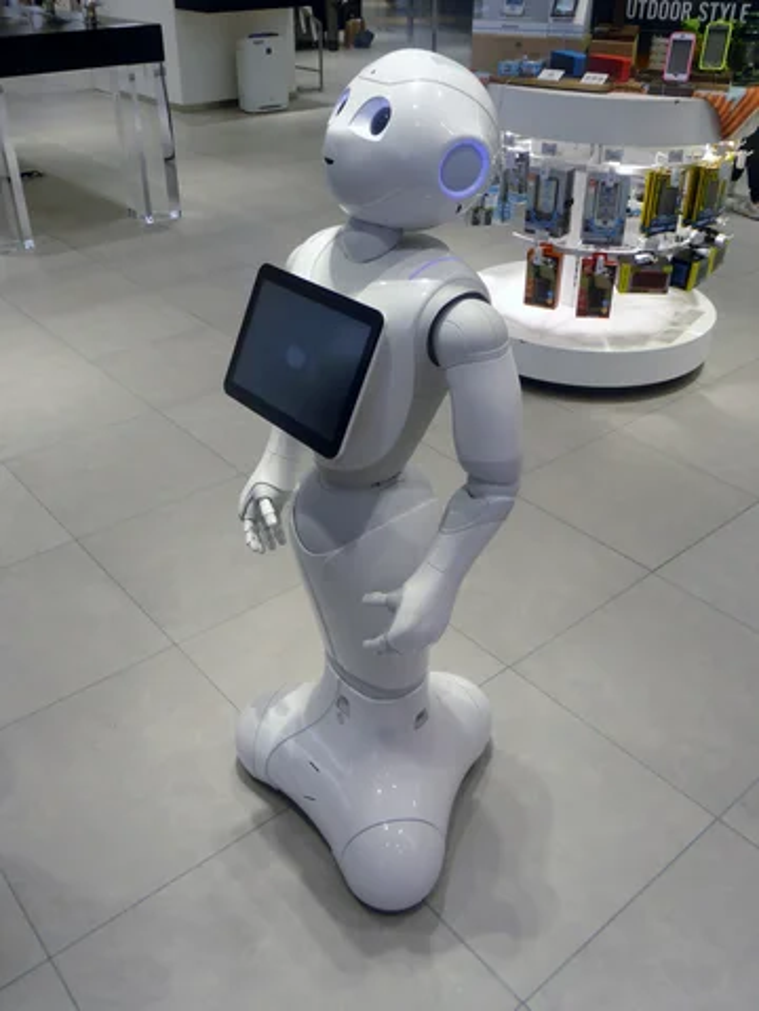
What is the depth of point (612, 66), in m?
2.585
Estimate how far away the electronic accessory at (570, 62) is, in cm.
268.1
